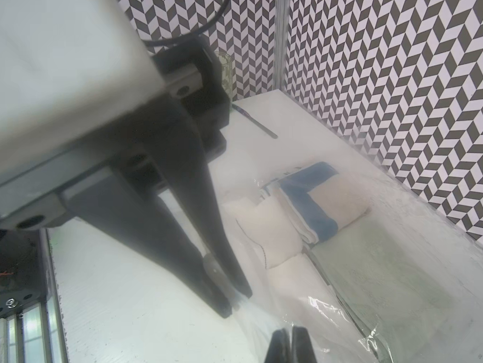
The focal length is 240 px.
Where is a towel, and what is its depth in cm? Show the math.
Pixel: (318, 195)
Opposite edges: (296, 171), (342, 228)
Size in the image = sqrt((342 - 296)^2 + (228 - 171)^2) = 73 px
Real size ≈ 16.7 cm
Depth = focal length * real size / size in the image = 240 * 16.7 / 73 = 54.9 cm
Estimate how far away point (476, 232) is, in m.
0.491
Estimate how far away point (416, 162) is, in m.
0.542
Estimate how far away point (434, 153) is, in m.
0.504
